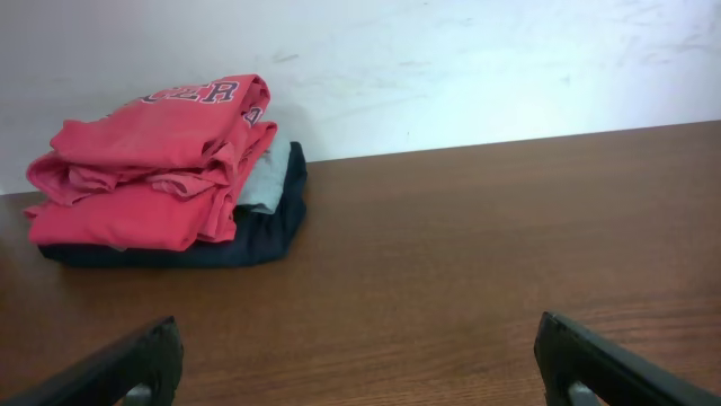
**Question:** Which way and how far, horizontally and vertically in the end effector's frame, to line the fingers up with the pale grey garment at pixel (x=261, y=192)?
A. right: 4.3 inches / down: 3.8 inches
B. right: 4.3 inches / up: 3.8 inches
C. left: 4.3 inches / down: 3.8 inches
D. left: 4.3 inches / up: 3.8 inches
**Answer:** C.

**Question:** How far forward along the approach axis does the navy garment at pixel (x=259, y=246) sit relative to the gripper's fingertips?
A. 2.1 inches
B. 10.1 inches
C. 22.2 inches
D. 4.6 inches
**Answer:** B.

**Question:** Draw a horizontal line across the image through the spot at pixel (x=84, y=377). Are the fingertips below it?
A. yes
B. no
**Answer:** B.

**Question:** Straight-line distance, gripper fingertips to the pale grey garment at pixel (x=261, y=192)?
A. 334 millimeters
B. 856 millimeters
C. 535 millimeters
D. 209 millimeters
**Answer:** A.

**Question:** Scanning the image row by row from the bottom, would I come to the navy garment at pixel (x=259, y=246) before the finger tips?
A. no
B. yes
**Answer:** A.

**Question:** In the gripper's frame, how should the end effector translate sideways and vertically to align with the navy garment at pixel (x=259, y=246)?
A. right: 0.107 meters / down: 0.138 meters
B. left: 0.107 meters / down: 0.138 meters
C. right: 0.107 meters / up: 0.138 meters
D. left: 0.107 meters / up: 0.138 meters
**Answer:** B.

